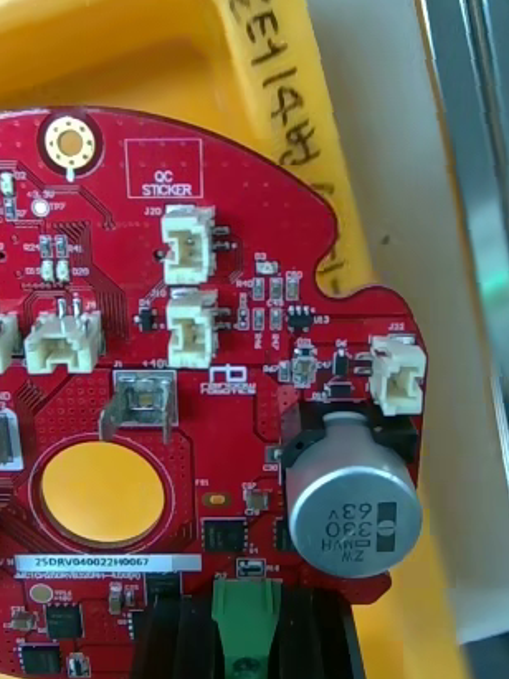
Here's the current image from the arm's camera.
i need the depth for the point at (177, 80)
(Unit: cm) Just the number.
18.3

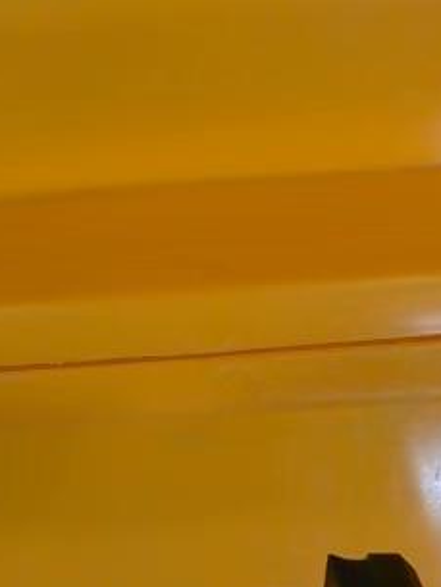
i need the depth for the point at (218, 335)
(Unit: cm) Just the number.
17.0

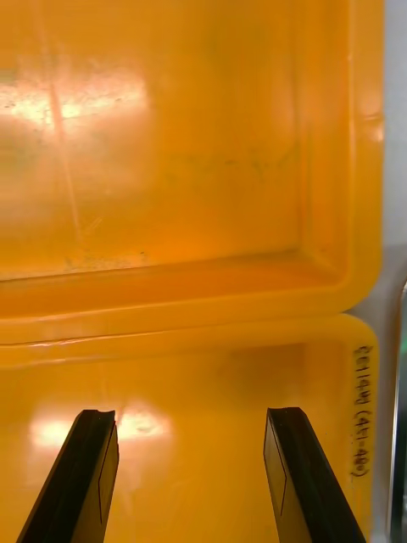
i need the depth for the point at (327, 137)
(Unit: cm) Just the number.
17.8

